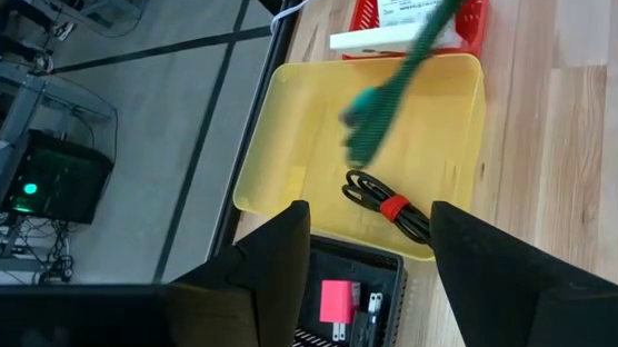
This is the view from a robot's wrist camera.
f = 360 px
1. Need depth of the translucent yellow plastic bin near x=295, y=169 from the camera.
~47.2 cm
2. How far ahead along the tool axis is the small plug-in charger block near x=339, y=290 from the TCP?
~19.0 cm
3. vertical distance from gripper axis to the small plug-in charger block near x=339, y=290 (tool frame)?
Down by 18.9 cm
4. Is the gripper currently to the right of the small plug-in charger block near x=339, y=290, so that it must move left? Answer yes or no.
Yes
5. How far left or right of the fingertips is the translucent yellow plastic bin near x=295, y=169?
Left by 7.1 cm
